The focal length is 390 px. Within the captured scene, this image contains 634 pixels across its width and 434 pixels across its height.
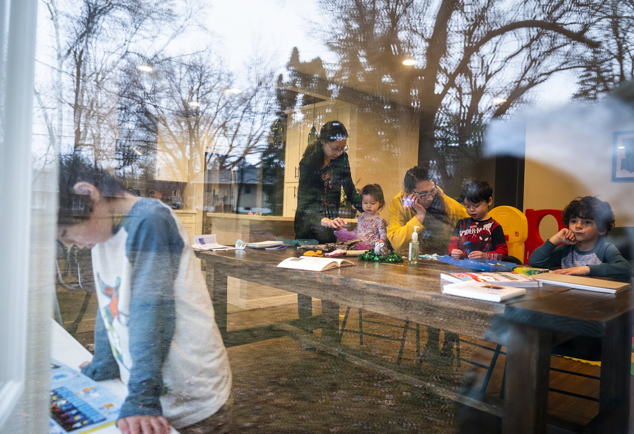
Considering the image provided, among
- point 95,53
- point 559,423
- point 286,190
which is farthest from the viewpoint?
point 286,190

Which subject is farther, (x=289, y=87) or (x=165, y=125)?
(x=289, y=87)

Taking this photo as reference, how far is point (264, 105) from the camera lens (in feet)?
4.77

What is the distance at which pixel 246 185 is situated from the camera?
1.33 meters

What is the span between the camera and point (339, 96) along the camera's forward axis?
1529 millimetres

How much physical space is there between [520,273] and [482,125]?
1.55ft

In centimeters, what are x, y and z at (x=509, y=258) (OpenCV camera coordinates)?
(64, 14, 131)

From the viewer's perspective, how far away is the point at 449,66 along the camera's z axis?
4.39 feet

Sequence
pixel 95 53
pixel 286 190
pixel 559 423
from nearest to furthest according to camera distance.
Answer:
1. pixel 559 423
2. pixel 95 53
3. pixel 286 190

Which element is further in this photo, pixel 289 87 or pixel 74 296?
pixel 289 87

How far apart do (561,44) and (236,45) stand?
1.04 meters

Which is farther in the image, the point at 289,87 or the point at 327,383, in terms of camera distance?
the point at 289,87

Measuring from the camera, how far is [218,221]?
128 centimetres

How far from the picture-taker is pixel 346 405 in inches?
47.1

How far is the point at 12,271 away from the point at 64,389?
40 centimetres

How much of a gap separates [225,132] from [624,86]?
45.1 inches

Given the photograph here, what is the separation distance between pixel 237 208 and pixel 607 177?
106cm

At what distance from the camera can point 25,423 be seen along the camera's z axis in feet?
3.94

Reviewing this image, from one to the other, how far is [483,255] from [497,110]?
0.48 metres

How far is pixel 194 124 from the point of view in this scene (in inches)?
50.6

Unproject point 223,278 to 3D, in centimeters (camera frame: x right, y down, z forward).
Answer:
(-31, 21, 132)

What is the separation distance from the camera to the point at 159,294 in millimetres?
1250

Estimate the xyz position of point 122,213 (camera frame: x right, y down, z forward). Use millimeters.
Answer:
(-581, -11, 1175)
